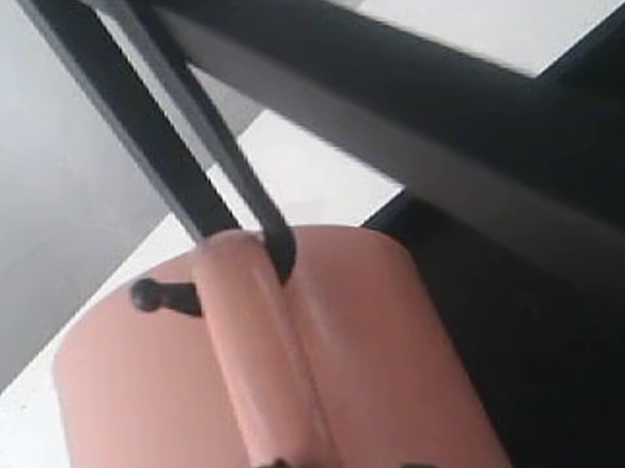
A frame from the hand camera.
Question: Q: distance between the spot at (264, 341) and the pink mug near (438, 422)?
a) 5.2 centimetres
b) 3.2 centimetres
c) 8.4 centimetres
d) 1.9 centimetres
Answer: a)

Question: What depth does the camera see the spot at (213, 33) at?
a) 3.9 centimetres
b) 6.7 centimetres
c) 11.7 centimetres
Answer: c)

Question: What's the distance from my viewpoint to the pink mug near (438, 422)?
a) 26.5 centimetres
b) 17.1 centimetres
c) 11.0 centimetres
Answer: b)

Question: How far from the spot at (266, 263) is the spot at (213, 33)?
a) 2.3 centimetres
b) 3.9 centimetres
Answer: b)

Question: Say the depth of the spot at (436, 383).
a) 3.8 centimetres
b) 1.7 centimetres
c) 8.2 centimetres
d) 17.7 centimetres
Answer: d)

